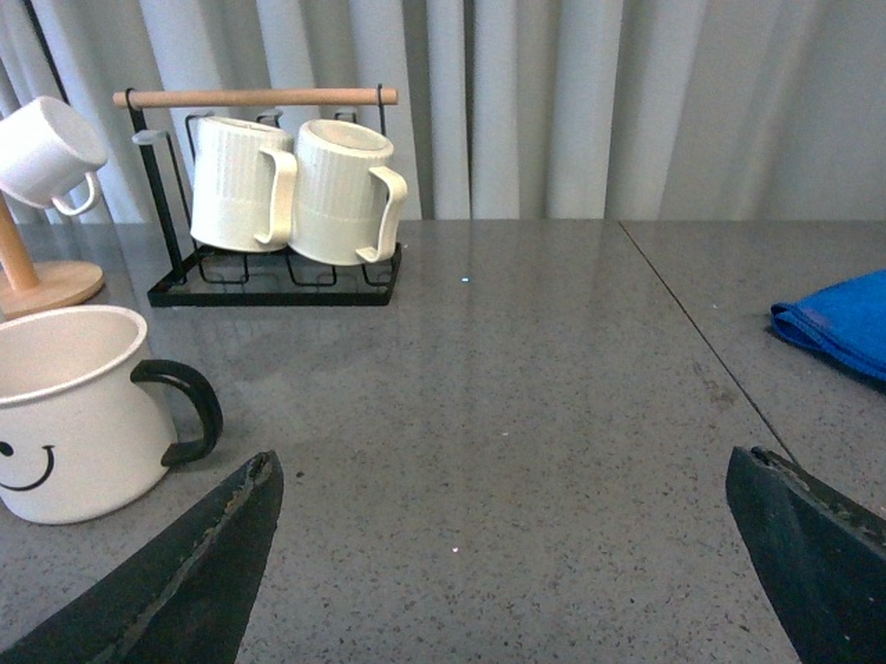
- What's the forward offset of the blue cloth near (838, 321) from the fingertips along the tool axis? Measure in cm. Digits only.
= 27.9
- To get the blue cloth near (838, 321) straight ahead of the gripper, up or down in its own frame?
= down
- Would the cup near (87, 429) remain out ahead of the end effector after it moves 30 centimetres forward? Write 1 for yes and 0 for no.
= 0
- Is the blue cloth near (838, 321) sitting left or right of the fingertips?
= right
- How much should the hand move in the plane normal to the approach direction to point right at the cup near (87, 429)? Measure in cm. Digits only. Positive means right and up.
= [-18.0, -10.1]
